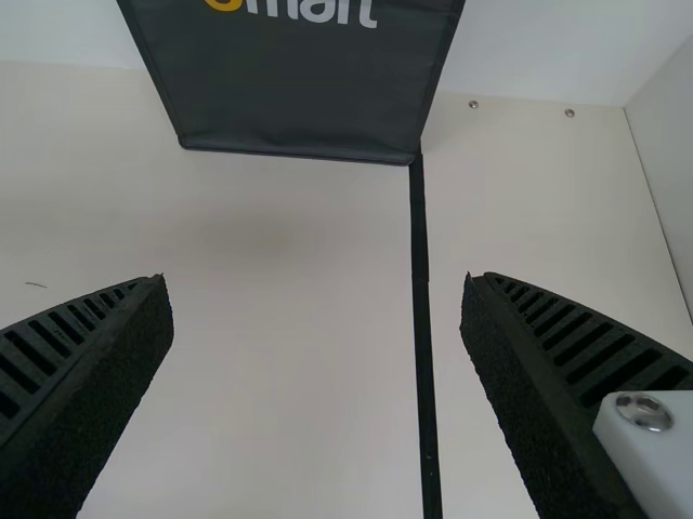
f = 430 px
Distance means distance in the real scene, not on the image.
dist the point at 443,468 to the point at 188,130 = 46.2 cm
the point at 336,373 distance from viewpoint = 42.4 cm
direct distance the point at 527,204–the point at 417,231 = 14.9 cm
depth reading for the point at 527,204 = 52.7 cm
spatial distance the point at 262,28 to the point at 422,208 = 25.9 cm
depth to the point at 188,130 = 50.7 cm
